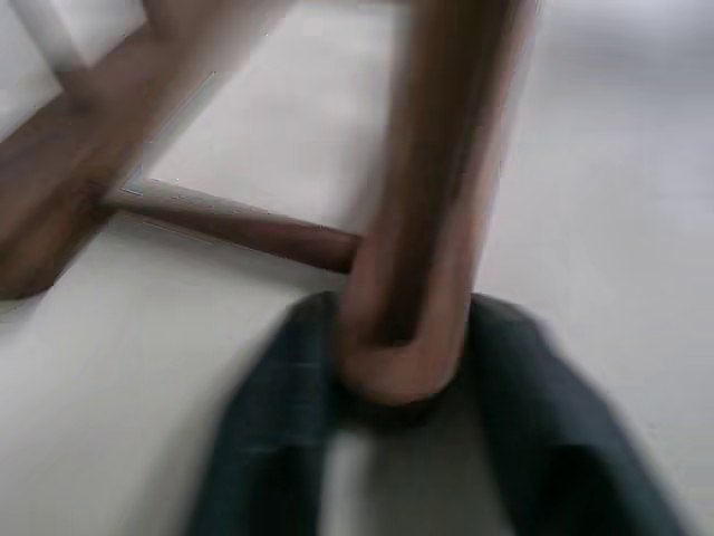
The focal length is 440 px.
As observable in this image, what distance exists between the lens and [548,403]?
0.062 m

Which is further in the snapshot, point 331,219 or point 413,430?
point 331,219

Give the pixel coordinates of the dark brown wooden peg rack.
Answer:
[424, 202]

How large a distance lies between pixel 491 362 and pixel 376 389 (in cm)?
2.0

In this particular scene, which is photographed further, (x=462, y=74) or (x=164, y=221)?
(x=164, y=221)

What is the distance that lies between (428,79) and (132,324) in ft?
0.275

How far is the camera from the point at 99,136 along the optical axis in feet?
0.390

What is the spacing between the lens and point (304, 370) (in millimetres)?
67

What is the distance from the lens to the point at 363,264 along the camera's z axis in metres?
0.090

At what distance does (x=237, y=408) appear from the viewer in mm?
65

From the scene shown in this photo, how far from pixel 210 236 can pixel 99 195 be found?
0.100 feet

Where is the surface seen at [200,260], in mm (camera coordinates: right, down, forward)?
(-40, -2, 111)

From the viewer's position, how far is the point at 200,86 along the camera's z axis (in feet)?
0.492

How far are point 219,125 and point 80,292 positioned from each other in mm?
66

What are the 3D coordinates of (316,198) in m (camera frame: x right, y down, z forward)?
(-0.011, -0.020, 0.122)

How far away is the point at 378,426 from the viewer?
0.083 m

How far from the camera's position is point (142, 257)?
0.366 ft

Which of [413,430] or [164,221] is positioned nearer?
[413,430]
